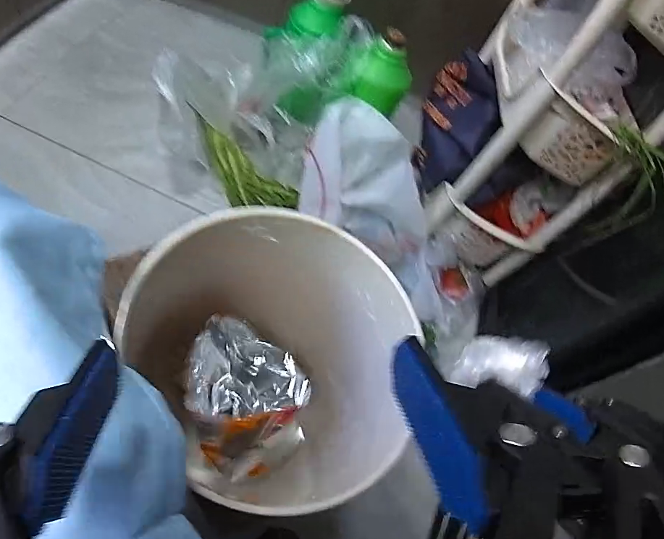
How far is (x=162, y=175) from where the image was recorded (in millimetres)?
835

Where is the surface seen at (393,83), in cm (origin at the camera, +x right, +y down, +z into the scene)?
(11.8, -32.5, 73.7)

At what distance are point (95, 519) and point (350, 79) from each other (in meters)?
0.753

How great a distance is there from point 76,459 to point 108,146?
0.897 metres

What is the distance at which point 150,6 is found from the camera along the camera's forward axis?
3.484ft

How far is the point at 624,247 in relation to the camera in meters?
0.624

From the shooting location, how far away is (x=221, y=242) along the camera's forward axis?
30.3cm

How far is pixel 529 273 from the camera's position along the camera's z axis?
0.870 meters

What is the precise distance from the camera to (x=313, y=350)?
1.385 feet

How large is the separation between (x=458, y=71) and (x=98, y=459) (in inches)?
33.03

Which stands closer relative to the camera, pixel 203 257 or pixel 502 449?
pixel 502 449

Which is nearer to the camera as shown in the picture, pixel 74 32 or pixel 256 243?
pixel 256 243

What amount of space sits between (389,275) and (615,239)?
0.576 m

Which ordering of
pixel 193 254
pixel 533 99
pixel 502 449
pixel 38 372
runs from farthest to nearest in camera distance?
pixel 533 99 → pixel 193 254 → pixel 38 372 → pixel 502 449

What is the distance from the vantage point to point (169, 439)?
0.502 ft

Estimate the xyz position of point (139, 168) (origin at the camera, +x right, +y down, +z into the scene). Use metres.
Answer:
(-0.386, -0.204, 0.821)

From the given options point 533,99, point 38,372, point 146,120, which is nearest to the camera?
point 38,372

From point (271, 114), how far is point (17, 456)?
796 mm

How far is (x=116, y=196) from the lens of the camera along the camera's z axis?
77.8cm

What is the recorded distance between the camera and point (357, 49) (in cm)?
71.4

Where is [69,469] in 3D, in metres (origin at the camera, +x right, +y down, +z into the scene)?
(-0.050, 0.041, 0.071)

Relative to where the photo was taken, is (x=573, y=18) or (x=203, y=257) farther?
(x=573, y=18)

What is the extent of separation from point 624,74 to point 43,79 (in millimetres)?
1220
